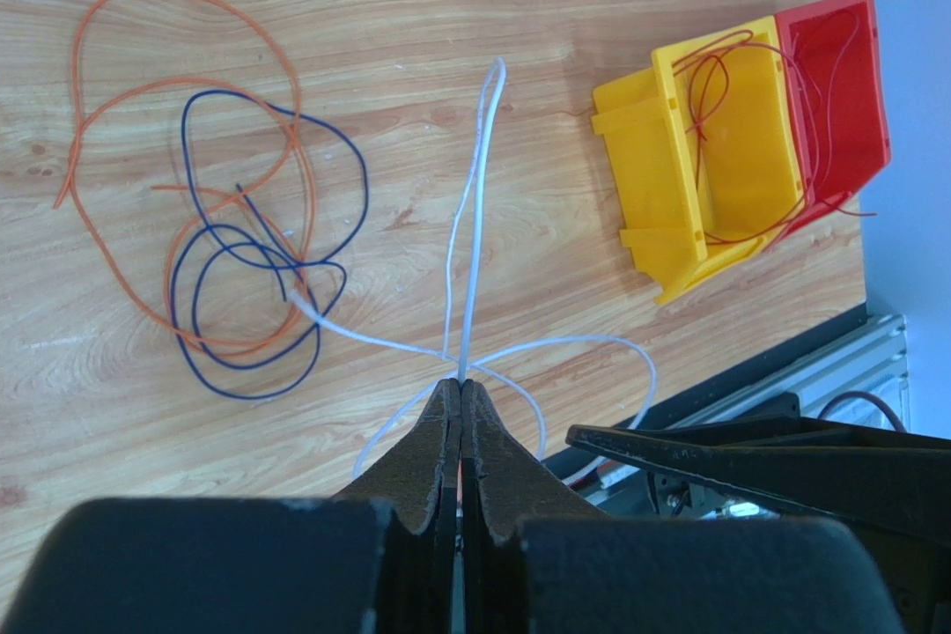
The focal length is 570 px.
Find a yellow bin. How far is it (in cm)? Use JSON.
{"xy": [748, 192], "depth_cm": 46.2}
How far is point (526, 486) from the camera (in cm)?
8.0
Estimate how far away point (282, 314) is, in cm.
34.5
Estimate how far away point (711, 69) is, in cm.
44.4
